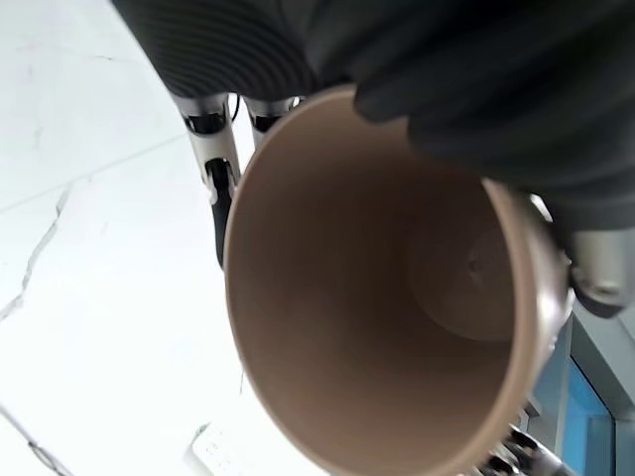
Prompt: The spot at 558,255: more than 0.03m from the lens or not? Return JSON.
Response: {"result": true}

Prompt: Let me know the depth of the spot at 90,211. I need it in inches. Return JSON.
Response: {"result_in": 24.8}

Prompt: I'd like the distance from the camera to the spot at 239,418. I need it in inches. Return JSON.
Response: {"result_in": 25.8}

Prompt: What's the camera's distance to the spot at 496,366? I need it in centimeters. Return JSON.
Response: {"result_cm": 11.2}

